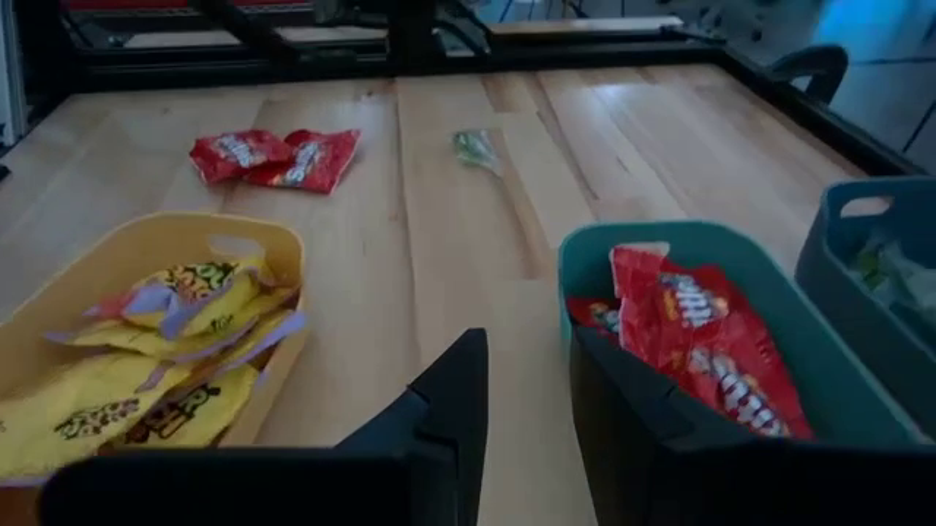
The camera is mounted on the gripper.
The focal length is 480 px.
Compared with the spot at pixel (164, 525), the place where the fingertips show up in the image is higher.
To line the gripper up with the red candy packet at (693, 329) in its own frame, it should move 86mm to the right and 44mm down.
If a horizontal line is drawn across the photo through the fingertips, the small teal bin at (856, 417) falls below it.
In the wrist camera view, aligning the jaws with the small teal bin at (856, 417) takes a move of 136mm to the right and 62mm down.
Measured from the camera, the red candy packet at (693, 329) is 208mm away.
